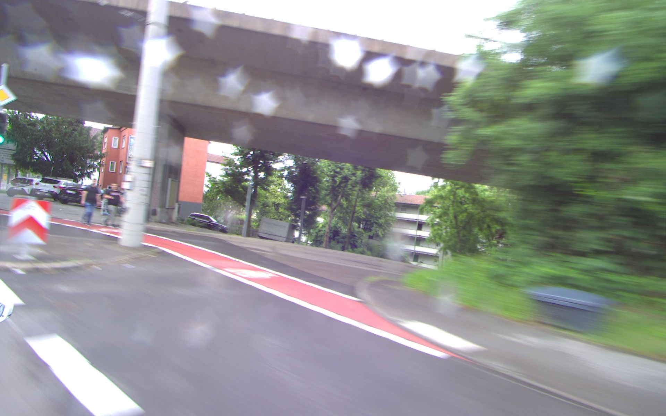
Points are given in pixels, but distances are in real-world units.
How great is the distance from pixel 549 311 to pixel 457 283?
2714 mm

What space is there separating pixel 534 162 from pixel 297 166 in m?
29.0

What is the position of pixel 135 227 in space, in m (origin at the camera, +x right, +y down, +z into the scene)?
(-5.66, 0.28, 9.74)

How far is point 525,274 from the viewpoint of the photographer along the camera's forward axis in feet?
27.0

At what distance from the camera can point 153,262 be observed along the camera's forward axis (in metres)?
8.50

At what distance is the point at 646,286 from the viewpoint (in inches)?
267

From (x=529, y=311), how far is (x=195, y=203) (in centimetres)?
4158

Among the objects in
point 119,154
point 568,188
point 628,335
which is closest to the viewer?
point 628,335

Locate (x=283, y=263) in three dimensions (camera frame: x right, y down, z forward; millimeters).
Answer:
(-1869, 1642, 12577)

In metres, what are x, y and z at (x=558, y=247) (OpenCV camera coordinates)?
(5.87, 0.75, 8.99)

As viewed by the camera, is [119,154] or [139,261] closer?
[139,261]

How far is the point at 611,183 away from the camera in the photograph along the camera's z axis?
6797mm

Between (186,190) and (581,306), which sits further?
(186,190)

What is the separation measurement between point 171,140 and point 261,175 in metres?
15.1

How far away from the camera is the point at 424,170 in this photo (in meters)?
29.2

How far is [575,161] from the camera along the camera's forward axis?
7449 millimetres

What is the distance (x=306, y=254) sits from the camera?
58.8ft

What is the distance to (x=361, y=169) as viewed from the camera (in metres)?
36.9

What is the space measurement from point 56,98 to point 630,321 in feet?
92.8

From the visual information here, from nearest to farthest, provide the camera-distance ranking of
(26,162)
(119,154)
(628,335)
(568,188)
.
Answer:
1. (628,335)
2. (568,188)
3. (26,162)
4. (119,154)

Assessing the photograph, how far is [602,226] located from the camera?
7716mm

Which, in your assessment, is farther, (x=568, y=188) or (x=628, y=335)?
(x=568, y=188)

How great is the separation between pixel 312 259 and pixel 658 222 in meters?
12.3
